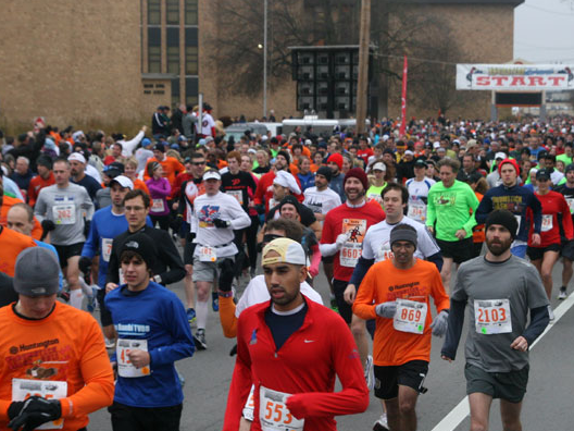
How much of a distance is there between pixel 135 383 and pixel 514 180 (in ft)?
23.7

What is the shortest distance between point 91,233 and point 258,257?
9.72 meters

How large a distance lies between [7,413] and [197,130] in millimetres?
24558

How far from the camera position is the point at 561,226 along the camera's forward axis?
41.2 feet

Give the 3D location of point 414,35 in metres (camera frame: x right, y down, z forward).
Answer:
(9.27, -13.05, 69.61)

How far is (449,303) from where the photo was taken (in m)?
6.87

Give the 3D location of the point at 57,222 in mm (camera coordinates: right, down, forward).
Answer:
(-2708, 86, 11483)

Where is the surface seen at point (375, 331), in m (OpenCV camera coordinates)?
(0.66, 0.86, 7.08)

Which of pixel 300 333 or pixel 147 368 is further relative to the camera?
pixel 147 368

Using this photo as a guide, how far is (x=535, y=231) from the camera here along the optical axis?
1173 centimetres

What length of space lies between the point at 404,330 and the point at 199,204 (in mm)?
4696

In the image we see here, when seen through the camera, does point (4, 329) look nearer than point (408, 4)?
Yes

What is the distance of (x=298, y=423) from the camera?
4.41 meters

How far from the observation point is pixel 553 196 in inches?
494

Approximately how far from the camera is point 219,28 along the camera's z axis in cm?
7641

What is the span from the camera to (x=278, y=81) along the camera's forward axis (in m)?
66.8

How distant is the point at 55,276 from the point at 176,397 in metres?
1.48

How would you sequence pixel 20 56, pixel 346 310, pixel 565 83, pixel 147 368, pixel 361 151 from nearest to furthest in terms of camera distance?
1. pixel 147 368
2. pixel 346 310
3. pixel 361 151
4. pixel 20 56
5. pixel 565 83

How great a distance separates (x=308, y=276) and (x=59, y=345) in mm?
1948

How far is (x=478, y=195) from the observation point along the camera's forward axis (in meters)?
14.8

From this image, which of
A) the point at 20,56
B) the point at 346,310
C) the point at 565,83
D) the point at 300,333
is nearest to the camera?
the point at 300,333

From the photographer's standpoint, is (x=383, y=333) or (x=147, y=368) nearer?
(x=147, y=368)

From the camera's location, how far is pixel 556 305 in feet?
43.8
